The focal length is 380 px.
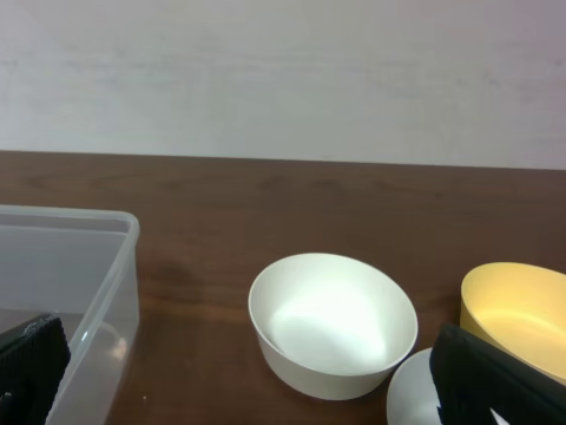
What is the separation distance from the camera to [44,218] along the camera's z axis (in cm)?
27.4

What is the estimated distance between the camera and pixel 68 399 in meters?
0.175

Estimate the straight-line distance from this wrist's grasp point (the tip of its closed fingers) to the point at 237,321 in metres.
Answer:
0.238

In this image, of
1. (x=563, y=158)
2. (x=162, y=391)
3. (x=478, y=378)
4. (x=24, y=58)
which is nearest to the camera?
(x=478, y=378)

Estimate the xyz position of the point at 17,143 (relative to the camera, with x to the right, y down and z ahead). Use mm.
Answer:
(-425, -110, 567)

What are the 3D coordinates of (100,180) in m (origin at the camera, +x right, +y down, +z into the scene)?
(-0.256, -0.045, 0.513)

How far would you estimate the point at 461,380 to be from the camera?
3.26 inches

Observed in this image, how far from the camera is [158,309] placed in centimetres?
32.6

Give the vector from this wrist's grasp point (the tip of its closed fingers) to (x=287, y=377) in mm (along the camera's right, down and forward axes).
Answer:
(12, 77, 167)

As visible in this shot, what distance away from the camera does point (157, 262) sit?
37.9 centimetres

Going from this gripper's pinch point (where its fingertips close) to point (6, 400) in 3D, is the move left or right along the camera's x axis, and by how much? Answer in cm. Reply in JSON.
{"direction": "left", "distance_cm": 4.9}

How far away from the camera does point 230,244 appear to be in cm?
41.3

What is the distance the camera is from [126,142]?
0.568 meters

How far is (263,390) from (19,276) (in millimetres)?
219

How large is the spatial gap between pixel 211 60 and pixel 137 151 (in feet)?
0.602

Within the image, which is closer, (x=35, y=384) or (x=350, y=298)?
(x=35, y=384)

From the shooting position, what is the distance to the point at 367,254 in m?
0.416

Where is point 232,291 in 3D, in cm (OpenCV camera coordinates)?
(-4.7, 7.3, 35.3)

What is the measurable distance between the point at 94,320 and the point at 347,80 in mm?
456

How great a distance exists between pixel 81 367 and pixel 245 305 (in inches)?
6.81

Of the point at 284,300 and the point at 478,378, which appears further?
the point at 284,300

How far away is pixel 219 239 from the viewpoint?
16.52 inches

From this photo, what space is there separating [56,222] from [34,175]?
30.9 cm

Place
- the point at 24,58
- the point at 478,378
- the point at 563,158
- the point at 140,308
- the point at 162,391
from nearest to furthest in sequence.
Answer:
the point at 478,378
the point at 162,391
the point at 140,308
the point at 24,58
the point at 563,158

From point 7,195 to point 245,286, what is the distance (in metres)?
0.354

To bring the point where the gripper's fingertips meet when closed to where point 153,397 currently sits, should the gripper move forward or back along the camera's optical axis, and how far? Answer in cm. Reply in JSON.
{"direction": "forward", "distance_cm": 16.4}

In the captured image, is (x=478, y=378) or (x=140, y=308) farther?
(x=140, y=308)
